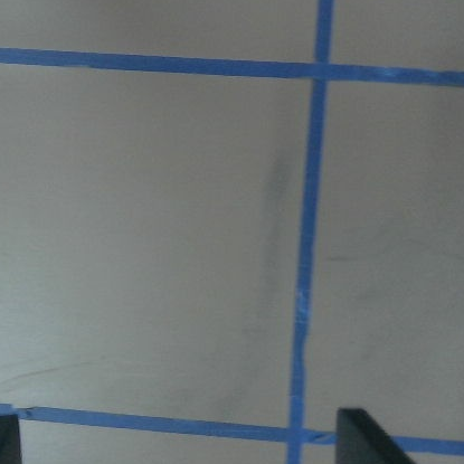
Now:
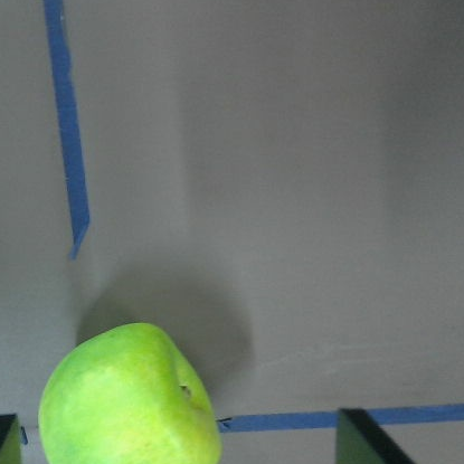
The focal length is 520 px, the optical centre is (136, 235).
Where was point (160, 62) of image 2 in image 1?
[14, 128]
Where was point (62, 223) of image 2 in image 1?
out of view
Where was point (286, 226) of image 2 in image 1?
[90, 260]
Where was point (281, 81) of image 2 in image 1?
[95, 155]
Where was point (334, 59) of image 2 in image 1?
[133, 147]
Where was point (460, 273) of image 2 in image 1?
[212, 315]
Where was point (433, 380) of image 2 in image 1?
[188, 398]
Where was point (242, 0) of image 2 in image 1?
[75, 97]
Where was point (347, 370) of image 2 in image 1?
[124, 380]
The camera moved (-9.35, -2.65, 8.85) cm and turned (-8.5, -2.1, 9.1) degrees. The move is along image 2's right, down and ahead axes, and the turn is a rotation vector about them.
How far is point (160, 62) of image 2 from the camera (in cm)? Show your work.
Same point in image 1: (14, 128)
Lens distortion: small
Corrected for the turn = (14, 128) rotated by (8.5, 2.1, -9.1) degrees = (7, 66)
Parallax in x = 7 - 160 = -153 px
Pixels from centre = 7 - 136 = -129 px
Depth = (focal length · move right - pixels from centre · move ahead) / parallax = (520 · (-9.35) - (-129) · 8.85) / (-153) = (-4862 - (-1141.65)) / (-153) = -3720.35 / (-153) = 24.3 cm
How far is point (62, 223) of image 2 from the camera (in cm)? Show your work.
Same point in image 1: out of view, so can't triangulate
Estimated depth ≈ 26.4 cm
